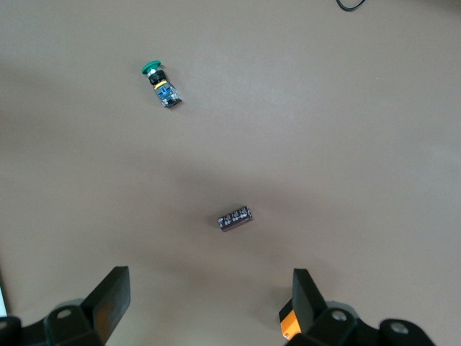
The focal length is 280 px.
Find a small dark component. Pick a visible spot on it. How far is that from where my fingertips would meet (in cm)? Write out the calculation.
Where the fingertips would meet: at (214, 275), depth ≈ 16.4 cm
Small dark component: at (240, 216), depth ≈ 52.7 cm
Forward = object depth - fingertip depth = 52.7 - 16.4 = 36.3 cm
Right of the fingertips ≈ 2.7 cm
Down from the fingertips ≈ 2.0 cm
Total distance = √(forward² + right² + down²) = √(36.3² + 2.7² + 2.0²) = 36.5 cm
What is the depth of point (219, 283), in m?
0.578
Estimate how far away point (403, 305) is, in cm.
57.3
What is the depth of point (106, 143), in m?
0.538
